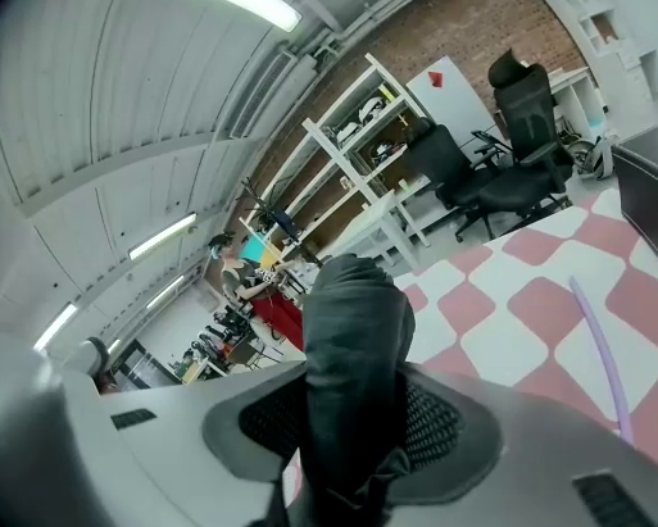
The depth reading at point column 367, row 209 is 6.9 feet.
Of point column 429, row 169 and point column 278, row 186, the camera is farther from point column 278, row 186.
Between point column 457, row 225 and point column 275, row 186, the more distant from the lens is point column 275, row 186.
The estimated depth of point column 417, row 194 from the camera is 8.5 feet.
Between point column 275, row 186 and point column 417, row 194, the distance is 7.0 feet.
